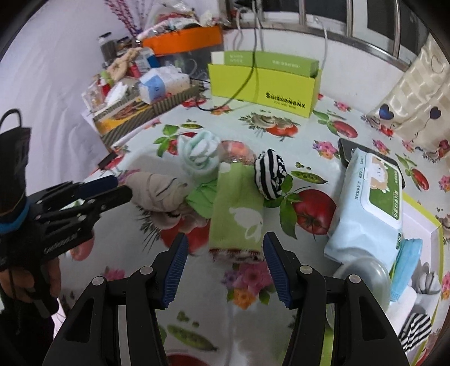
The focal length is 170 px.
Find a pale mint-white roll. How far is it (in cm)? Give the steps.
Position in the image: (197, 151)
Endpoints: (179, 156), (219, 156)
Span in pixels = 219 - 179 = 40 px
Real span ≈ 4.8 cm
Depth = focal length · real span / span in pixels = 170 · 4.8 / 40 = 20.4 cm
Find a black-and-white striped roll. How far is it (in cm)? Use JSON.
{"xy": [270, 173], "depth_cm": 16.8}
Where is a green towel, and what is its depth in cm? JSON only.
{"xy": [236, 220], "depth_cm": 16.4}
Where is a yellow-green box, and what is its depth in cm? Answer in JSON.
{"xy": [292, 93], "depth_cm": 30.5}
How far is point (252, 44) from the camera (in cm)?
41.6
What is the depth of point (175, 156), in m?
0.282
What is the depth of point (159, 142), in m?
0.314
